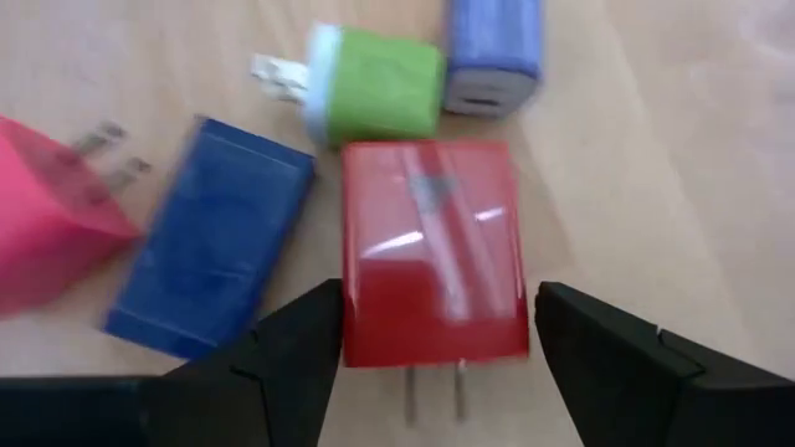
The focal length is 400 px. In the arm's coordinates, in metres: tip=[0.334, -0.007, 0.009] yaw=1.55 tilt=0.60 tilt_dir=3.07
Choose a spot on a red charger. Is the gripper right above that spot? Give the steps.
Red charger: at (434, 248)
Spot straight below the gripper: (439, 294)
Offset right in the image: about -0.003 m
Offset up in the image: about 0.009 m
Image right, in the arm's axes = (cos(yaw), sin(yaw)) = (cos(1.55), sin(1.55)) = (0.021, 1.000)
Image up, in the arm's axes = (-sin(yaw), cos(yaw)) = (-1.000, 0.021)
Move = offset right * image right + offset up * image up = -0.003 * (0.021, 1.000) + 0.009 * (-1.000, 0.021) = (-0.009, -0.003) m
Target = tip + move = (0.334, -0.007) + (-0.009, -0.003) = (0.325, -0.010) m
Length of the move = sqrt((-0.009)^2 + (-0.003)^2) = 0.009 m
Lined up (within 0.02 m)? 0.009 < 0.02, so yes
